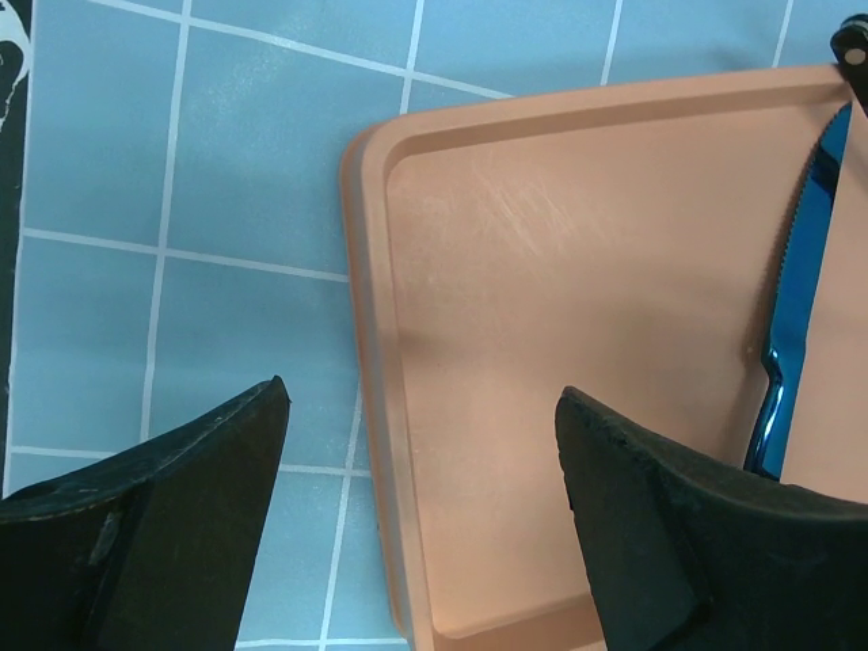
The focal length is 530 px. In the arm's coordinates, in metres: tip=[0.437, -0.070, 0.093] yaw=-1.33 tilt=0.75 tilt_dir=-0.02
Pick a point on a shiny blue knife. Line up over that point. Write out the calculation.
Shiny blue knife: pixel (784, 345)
Going straight down, the gripper lands at: (394, 367)
Error right in the image ≈ 0.183 m
Error up in the image ≈ -0.002 m
Image right, in the arm's axes = (cos(yaw), sin(yaw)) = (cos(-1.33), sin(-1.33)) = (0.238, -0.971)
Image up, in the arm's axes = (-sin(yaw), cos(yaw)) = (0.971, 0.238)
Move = error right × image right + error up × image up = 0.183 × (0.238, -0.971) + (-0.002) × (0.971, 0.238) = (0.042, -0.178) m
Goal = tip + move = (0.437, -0.070) + (0.042, -0.178) = (0.479, -0.248) m
Distance to move = √(0.042² + (-0.178)²) = 0.183 m
Lined up to begin with (within 0.02 m)? 0.183 ≥ 0.02, so no
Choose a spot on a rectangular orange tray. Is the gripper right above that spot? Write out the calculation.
Rectangular orange tray: pixel (583, 238)
Going straight down, the gripper lands at: (394, 367)
Error right in the image ≈ 0.081 m
Error up in the image ≈ 0.045 m
Image right, in the arm's axes = (cos(yaw), sin(yaw)) = (cos(-1.33), sin(-1.33)) = (0.238, -0.971)
Image up, in the arm's axes = (-sin(yaw), cos(yaw)) = (0.971, 0.238)
Move = error right × image right + error up × image up = 0.081 × (0.238, -0.971) + 0.045 × (0.971, 0.238) = (0.063, -0.068) m
Goal = tip + move = (0.437, -0.070) + (0.063, -0.068) = (0.500, -0.138) m
Distance to move = √(0.063² + (-0.068)²) = 0.093 m
Lined up (within 0.02 m)? 0.093 ≥ 0.02, so no
